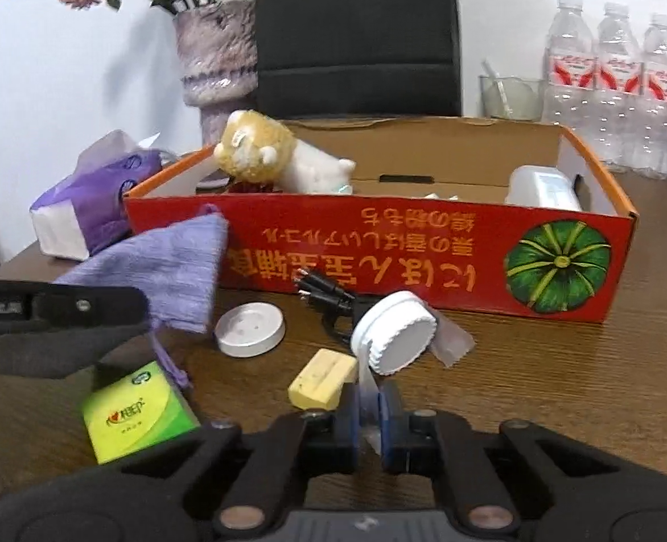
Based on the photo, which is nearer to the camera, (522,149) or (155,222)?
(155,222)

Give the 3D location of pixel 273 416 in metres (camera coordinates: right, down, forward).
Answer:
(-0.029, 0.067, 0.189)

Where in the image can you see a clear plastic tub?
(543, 188)

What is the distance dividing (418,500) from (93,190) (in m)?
0.377

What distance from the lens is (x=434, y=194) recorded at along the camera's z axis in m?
0.390

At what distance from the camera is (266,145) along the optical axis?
1.020ft

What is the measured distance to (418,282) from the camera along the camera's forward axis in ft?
0.775

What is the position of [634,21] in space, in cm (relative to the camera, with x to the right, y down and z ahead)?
(37.8, -33.5, 37.3)

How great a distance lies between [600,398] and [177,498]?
0.620ft

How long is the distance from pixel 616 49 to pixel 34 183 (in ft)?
4.548

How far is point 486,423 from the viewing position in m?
0.169

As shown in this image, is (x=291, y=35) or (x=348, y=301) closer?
(x=348, y=301)

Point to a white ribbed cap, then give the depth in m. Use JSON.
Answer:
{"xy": [395, 333], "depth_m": 0.181}

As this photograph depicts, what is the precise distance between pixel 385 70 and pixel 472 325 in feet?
1.125

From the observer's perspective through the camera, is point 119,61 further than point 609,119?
Yes

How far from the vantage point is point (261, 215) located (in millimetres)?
243

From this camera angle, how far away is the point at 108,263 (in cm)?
19.4

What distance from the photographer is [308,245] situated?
24.5cm

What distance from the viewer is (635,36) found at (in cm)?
37.8
